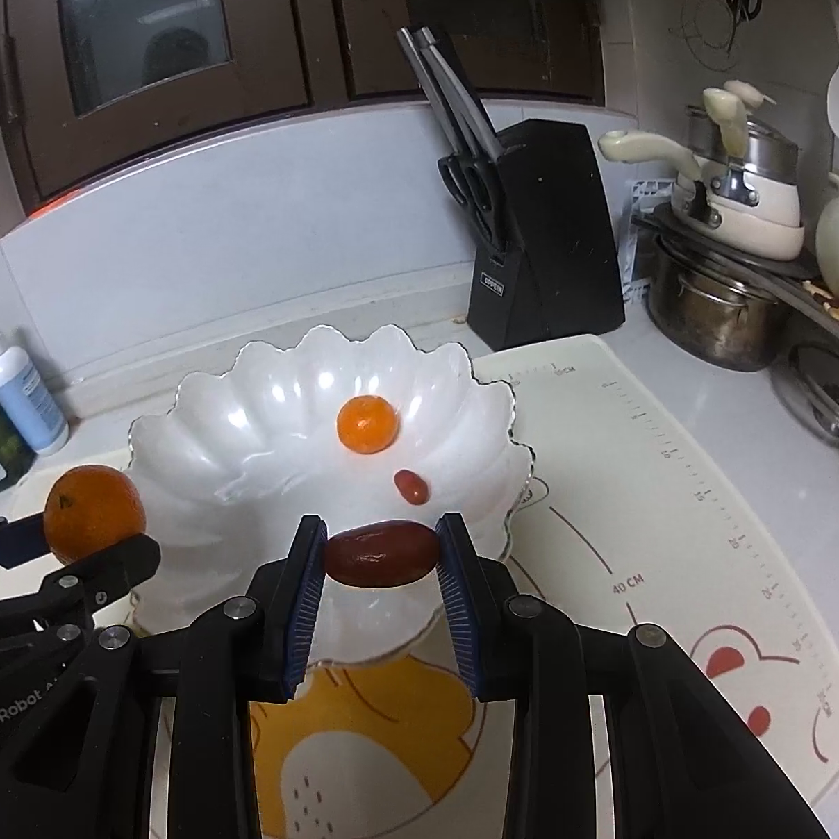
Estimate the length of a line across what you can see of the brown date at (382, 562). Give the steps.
Physical size ≈ 1.8 cm
Opposite edges: (379, 522), (384, 587)
Size in the image = √((384 − 379)² + (587 − 522)²) = 65 px
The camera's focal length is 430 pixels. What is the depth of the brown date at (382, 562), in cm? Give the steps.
Depth = focal length × physical size / size in the image = 430 × 1.8 / 65 = 11.9 cm
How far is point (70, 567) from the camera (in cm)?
10.9
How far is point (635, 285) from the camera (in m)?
0.467
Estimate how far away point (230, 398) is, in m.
0.353
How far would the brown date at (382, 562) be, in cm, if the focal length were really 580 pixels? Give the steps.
Depth = focal length × physical size / size in the image = 580 × 1.8 / 65 = 16.1 cm
